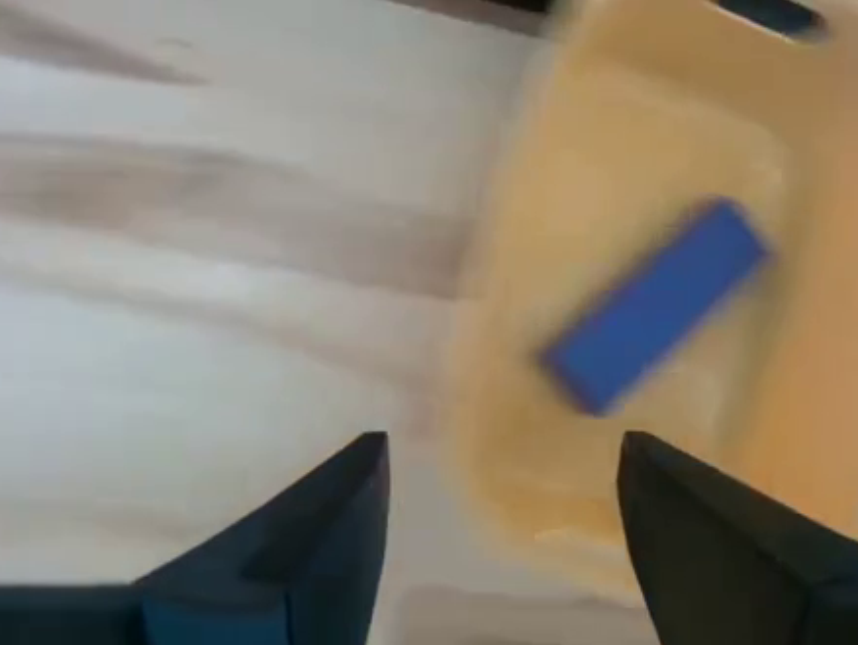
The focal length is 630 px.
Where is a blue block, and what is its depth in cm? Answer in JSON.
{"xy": [625, 336], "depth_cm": 19.3}
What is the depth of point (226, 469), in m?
0.189
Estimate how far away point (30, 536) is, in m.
0.180
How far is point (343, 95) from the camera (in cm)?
19.6
